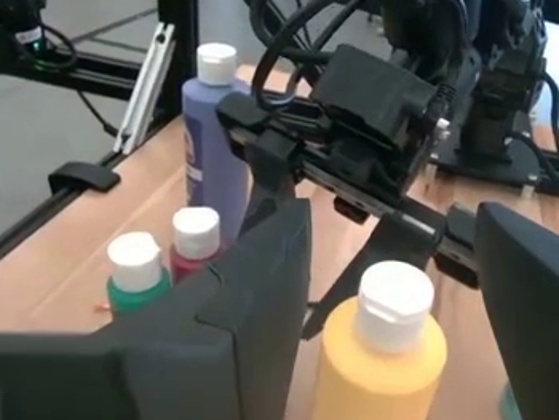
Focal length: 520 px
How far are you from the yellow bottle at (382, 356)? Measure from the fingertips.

0.096 m

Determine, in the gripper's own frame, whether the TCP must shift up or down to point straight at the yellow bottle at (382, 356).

down

